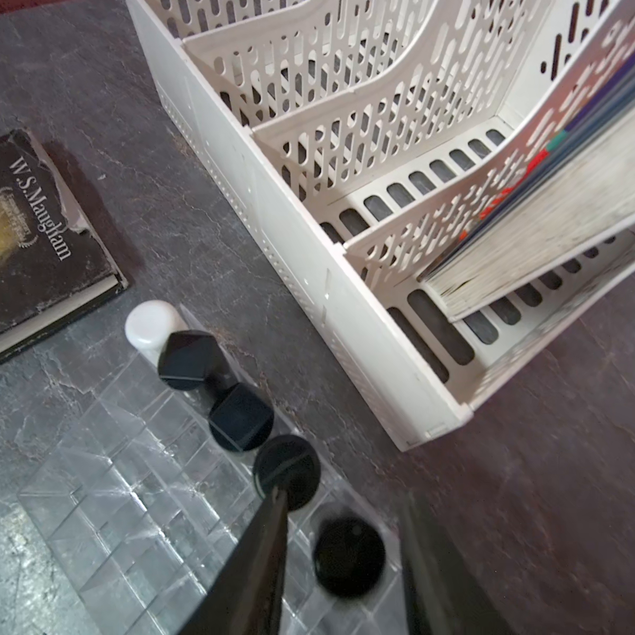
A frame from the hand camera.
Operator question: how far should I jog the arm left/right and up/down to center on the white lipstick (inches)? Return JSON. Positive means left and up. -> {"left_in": 2.6, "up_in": 1.1}
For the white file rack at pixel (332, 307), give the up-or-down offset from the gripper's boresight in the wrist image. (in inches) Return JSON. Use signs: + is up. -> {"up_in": 0.3}
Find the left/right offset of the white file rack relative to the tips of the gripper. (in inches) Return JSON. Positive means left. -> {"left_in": 0.2}
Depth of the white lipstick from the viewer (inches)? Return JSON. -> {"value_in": 5.0}
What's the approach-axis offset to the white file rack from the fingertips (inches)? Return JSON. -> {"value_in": 4.1}
